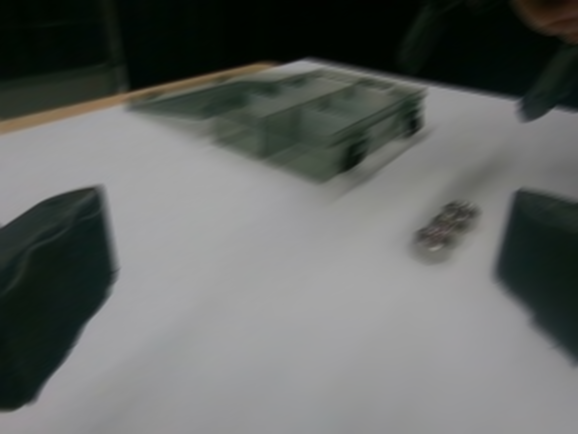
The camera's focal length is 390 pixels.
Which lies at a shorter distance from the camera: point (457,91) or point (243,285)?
Point (243,285)

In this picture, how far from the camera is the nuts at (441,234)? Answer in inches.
9.6 in

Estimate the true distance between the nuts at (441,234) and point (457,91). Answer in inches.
18.1 in

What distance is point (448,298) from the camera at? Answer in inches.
8.4 in

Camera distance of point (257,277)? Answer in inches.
8.6 in

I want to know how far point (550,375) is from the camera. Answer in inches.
6.9 in

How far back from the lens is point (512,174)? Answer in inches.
14.1 in

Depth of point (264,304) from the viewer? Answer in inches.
7.9 in

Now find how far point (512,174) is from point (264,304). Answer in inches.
11.0 in

